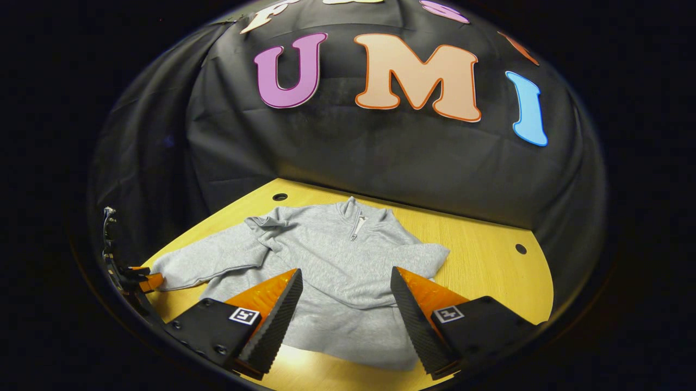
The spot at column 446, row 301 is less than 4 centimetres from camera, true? no
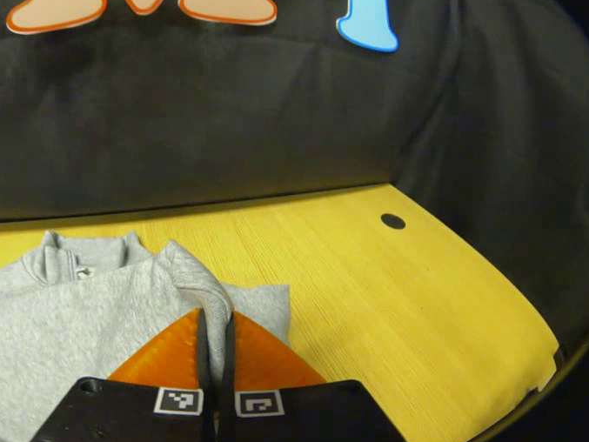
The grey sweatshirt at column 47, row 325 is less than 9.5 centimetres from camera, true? no
